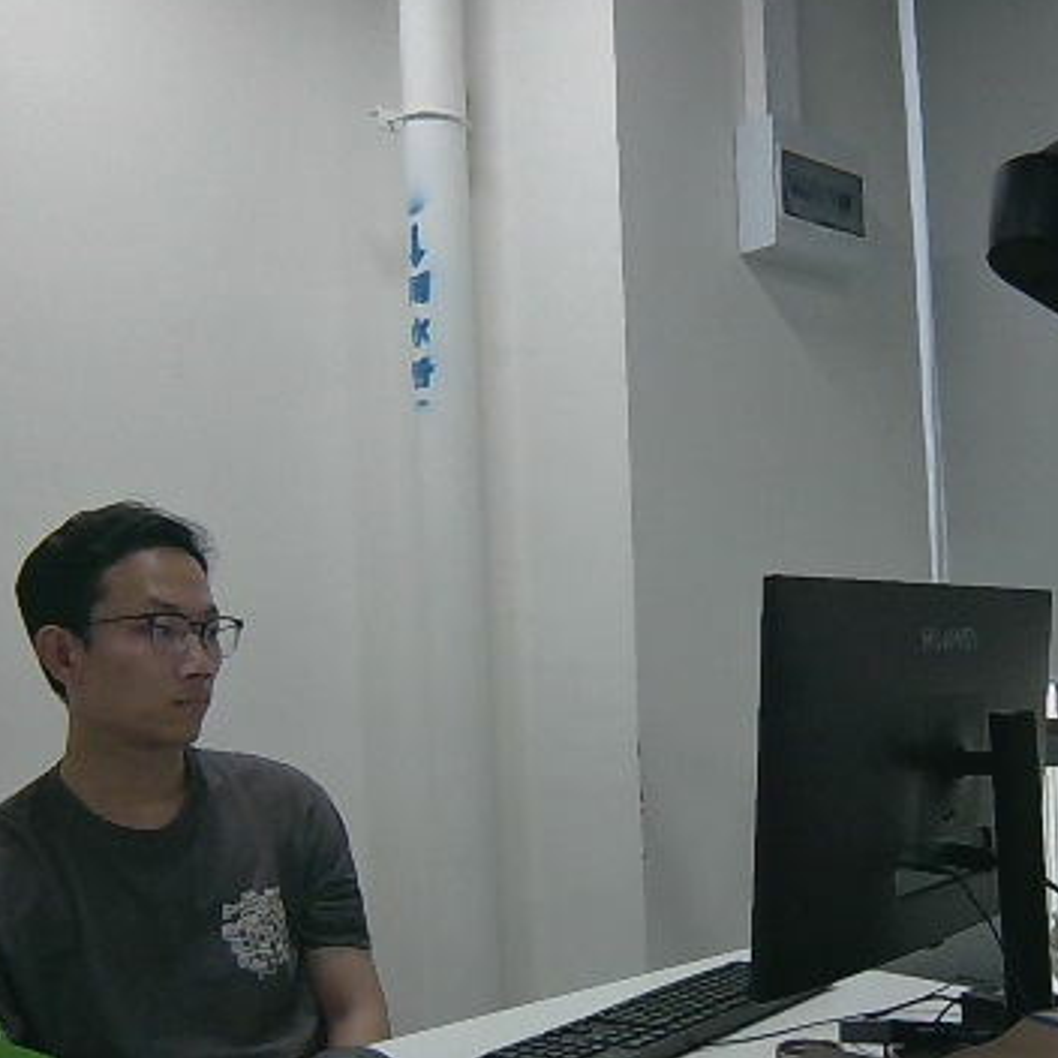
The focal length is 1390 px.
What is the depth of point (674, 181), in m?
2.579
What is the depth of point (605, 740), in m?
2.520
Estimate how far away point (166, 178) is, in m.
2.565
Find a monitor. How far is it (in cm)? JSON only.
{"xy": [900, 707], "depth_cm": 116.1}
